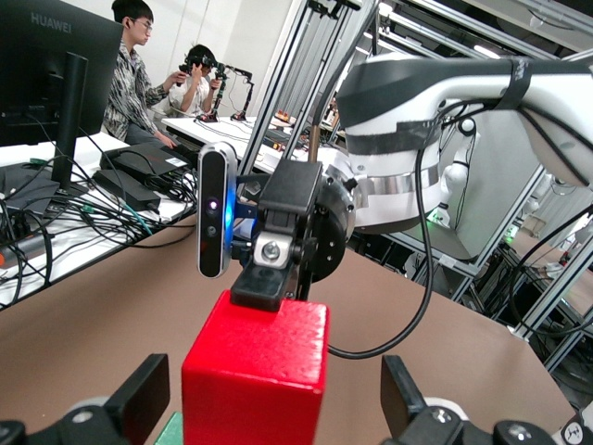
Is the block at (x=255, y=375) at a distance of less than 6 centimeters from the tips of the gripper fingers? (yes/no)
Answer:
Yes
